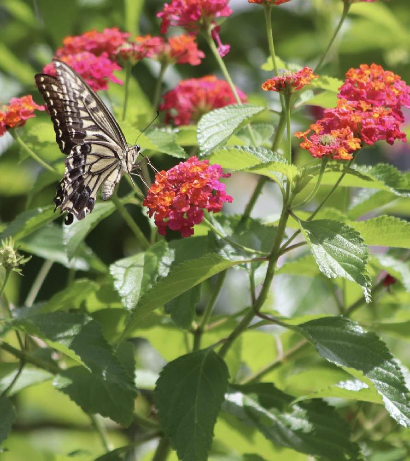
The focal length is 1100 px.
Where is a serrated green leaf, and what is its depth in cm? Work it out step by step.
Position in the image: (177, 285)
Edges: (122, 335), (220, 257)
Size in pixels = √((220 - 122)² + (335 - 257)²) = 125 px
Physical size ≈ 4.5 cm
Depth = focal length · physical size / size in pixels = 1100 · 4.5 / 125 = 39.6 cm
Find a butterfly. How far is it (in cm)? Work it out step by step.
Position in the image: (84, 141)
Edges: (63, 62), (91, 210)
Size in pixels = √((91 - 63)² + (210 - 62)²) = 151 px
Physical size ≈ 6.2 cm
Depth = focal length · physical size / size in pixels = 1100 · 6.2 / 151 = 45.2 cm
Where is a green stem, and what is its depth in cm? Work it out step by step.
Position in the image: (226, 74)
Edges: (207, 30), (255, 145)
Size in pixels = √((255 - 207)² + (145 - 30)²) = 125 px
Physical size ≈ 5.2 cm
Depth = focal length · physical size / size in pixels = 1100 · 5.2 / 125 = 45.8 cm
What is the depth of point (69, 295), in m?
0.45
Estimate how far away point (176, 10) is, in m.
0.46
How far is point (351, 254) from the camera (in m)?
0.39
